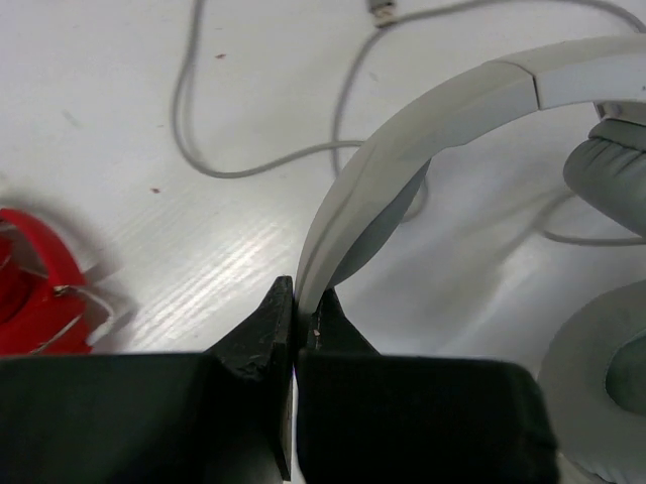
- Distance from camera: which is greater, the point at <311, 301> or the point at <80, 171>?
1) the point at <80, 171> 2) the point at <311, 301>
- 1
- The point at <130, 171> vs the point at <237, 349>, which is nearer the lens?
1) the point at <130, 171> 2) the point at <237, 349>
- 2
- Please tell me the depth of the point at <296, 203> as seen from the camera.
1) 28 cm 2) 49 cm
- 1
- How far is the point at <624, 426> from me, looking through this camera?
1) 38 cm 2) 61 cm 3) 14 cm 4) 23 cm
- 3
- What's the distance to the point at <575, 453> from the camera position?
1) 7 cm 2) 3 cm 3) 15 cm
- 3
